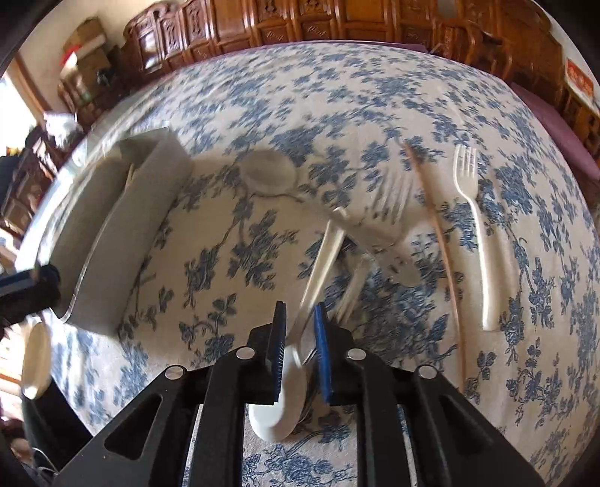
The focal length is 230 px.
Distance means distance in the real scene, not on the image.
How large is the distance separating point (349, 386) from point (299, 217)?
12.1 centimetres

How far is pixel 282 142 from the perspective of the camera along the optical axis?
0.206 m

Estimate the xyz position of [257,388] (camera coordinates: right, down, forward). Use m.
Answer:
(-0.014, 0.044, 0.065)

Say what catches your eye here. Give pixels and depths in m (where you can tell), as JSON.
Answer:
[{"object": "brown chopstick", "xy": [444, 250], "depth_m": 0.134}, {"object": "metal spoon", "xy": [268, 171], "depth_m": 0.191}, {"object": "white plastic spoon", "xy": [279, 405]}, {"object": "white plastic fork", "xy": [476, 225], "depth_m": 0.133}, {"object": "metal fork", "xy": [394, 195], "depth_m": 0.160}]

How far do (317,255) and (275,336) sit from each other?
0.232 ft

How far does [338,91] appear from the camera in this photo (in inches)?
9.58

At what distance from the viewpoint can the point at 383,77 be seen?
0.258 metres

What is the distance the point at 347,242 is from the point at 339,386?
0.099 m

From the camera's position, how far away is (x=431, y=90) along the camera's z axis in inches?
9.11

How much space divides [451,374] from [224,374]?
0.125 metres

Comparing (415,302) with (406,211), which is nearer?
(415,302)

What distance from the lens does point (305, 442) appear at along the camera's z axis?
99 mm

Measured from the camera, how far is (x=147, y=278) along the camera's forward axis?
16.4 cm

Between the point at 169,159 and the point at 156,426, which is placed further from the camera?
the point at 169,159

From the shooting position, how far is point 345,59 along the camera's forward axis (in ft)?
1.023

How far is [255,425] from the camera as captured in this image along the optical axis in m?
0.097

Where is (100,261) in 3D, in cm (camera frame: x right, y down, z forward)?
(-14.9, 0.6, 12.6)

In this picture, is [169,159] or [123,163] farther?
[123,163]
